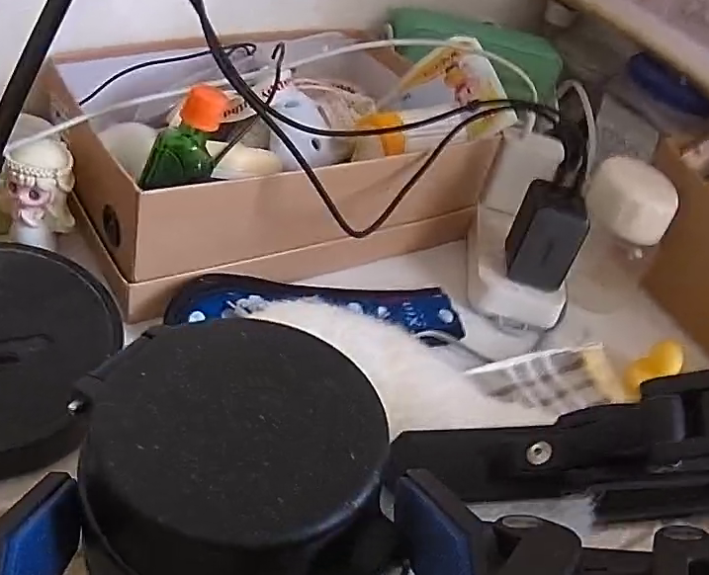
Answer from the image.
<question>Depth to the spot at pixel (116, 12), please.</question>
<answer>49 centimeters</answer>
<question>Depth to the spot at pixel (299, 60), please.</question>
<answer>57 centimeters</answer>
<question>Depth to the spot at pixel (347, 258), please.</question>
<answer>50 centimeters</answer>
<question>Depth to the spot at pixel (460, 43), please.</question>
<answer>54 centimeters</answer>
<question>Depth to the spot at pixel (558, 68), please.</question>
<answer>64 centimeters</answer>
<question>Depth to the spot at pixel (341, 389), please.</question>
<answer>13 centimeters</answer>
